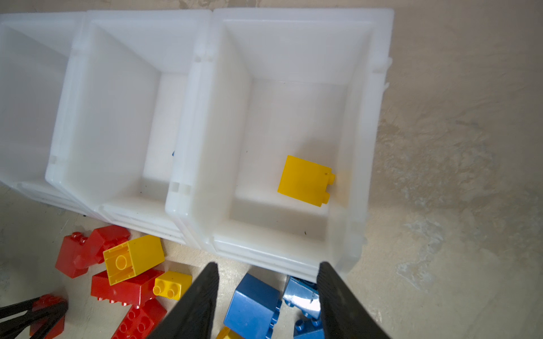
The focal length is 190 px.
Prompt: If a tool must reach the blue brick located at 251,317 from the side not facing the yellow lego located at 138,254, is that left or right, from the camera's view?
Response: Right.

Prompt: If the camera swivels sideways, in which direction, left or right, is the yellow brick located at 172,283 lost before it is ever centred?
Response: Right.

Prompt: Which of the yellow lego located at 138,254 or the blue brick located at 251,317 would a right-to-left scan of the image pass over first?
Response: The blue brick.

